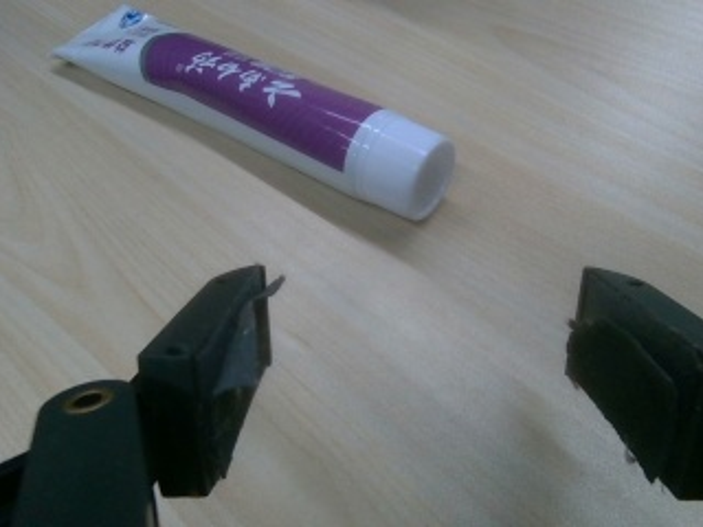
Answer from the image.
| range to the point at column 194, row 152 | 19 cm. |
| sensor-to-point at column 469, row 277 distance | 15 cm. |
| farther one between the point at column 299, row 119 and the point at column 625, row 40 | The point at column 625, row 40. |
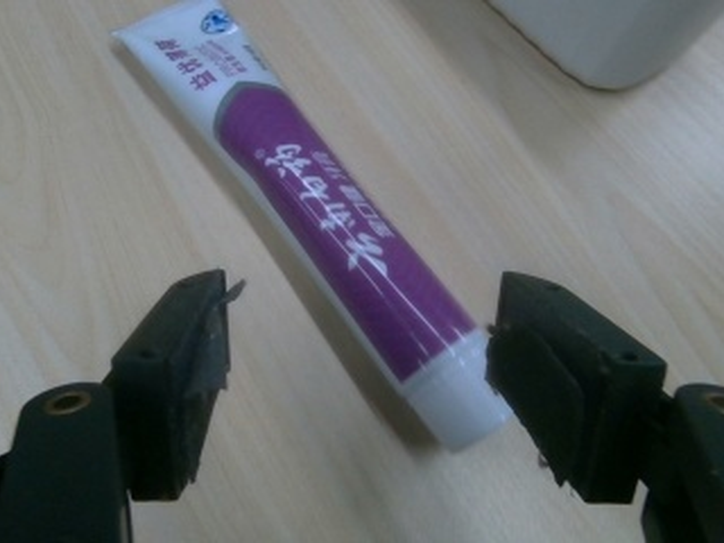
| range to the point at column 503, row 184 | 19 cm. |
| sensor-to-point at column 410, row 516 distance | 14 cm. |
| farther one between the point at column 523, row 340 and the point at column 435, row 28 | The point at column 435, row 28. |
